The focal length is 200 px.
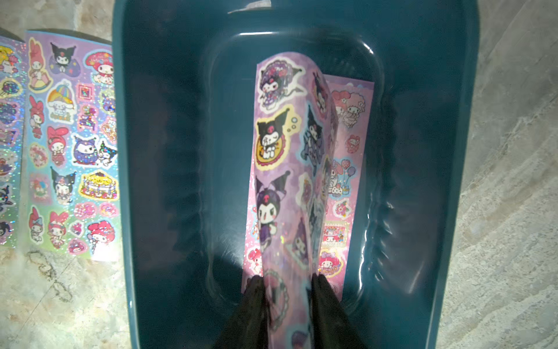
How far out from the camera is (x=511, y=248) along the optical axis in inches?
6.65

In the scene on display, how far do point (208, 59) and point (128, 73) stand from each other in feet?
0.201

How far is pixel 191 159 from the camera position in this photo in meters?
0.150

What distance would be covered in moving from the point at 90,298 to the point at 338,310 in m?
0.243

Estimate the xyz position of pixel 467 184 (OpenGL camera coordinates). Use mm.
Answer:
(150, -9, -161)

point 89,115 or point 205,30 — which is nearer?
point 205,30

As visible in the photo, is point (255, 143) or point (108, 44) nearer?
point (255, 143)

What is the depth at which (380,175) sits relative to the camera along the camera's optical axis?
6.19 inches

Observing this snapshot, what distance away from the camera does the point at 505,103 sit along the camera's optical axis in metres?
0.151

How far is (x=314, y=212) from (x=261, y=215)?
0.084ft

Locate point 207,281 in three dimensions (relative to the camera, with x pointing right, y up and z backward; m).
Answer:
(-0.066, -0.088, -0.171)

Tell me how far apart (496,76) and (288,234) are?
0.197 m

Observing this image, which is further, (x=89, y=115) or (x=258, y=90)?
(x=89, y=115)

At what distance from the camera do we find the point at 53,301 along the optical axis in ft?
0.616

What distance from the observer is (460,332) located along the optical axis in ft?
0.599

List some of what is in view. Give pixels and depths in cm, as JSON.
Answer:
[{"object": "storage box", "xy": [144, 151], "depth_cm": 11.5}, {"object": "stickers", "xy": [277, 169], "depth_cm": 8.3}]

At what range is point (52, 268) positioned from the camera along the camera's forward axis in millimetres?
182

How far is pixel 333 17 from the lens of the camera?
134 millimetres
